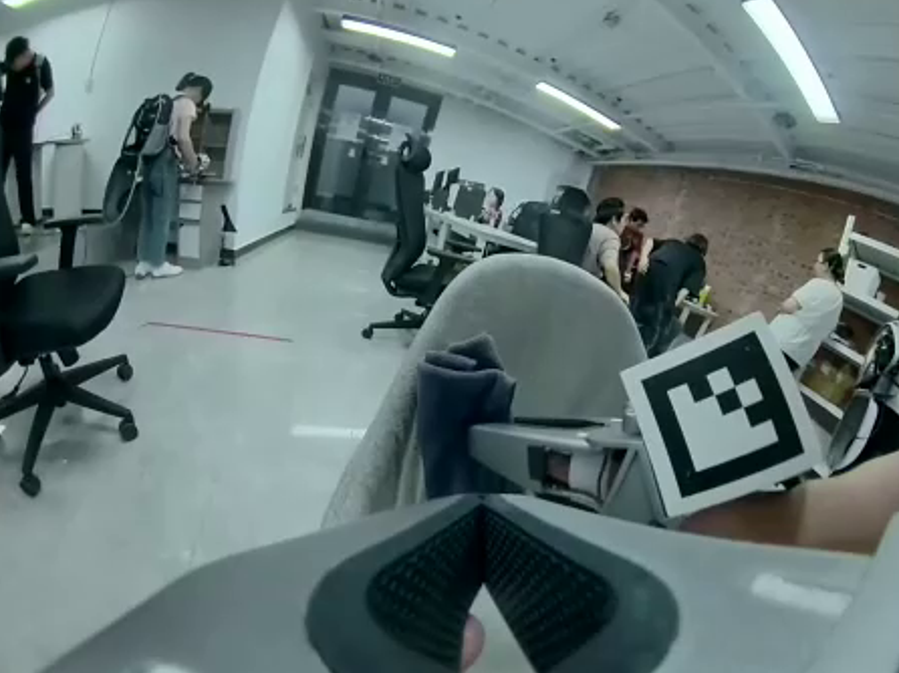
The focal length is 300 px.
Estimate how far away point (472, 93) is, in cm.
365.1
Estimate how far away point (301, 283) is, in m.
2.18
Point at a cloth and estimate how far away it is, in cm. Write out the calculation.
Pixel: (458, 414)
Edges: (418, 417), (510, 417)
Apparent size = 510 - 418 = 92 px
Actual size ≈ 6.6 cm
Depth = focal length · actual size / apparent size = 300 · 6.6 / 92 = 21.5 cm
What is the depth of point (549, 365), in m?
0.35
